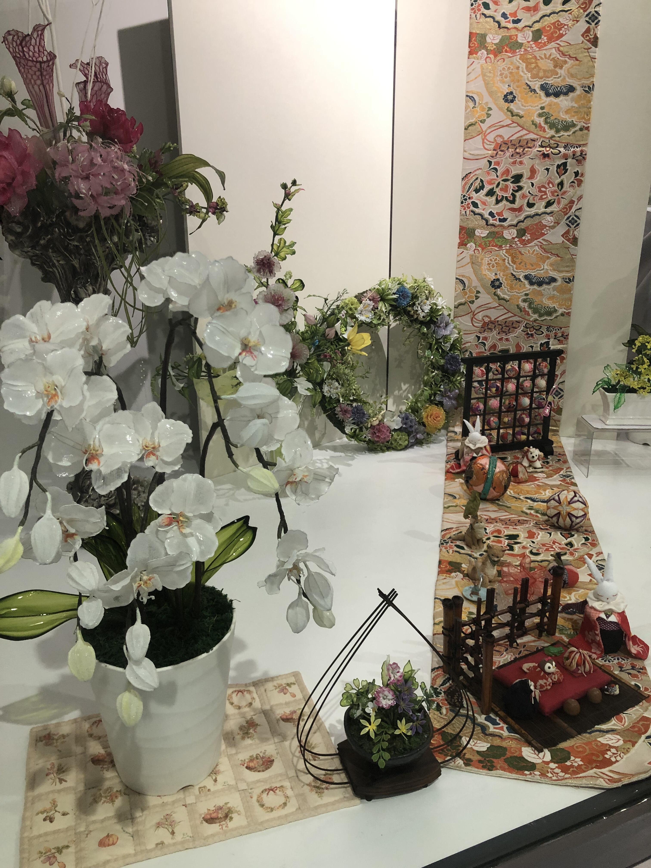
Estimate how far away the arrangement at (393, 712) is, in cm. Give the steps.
Edge pixels: (388, 656), (388, 766)
Real span ~ 13.0 cm
Apparent span = 766 - 656 = 110 px
Focal length ~ 700 px
Depth = focal length * real span / apparent span = 700 * 13.0 / 110 = 82.7 cm
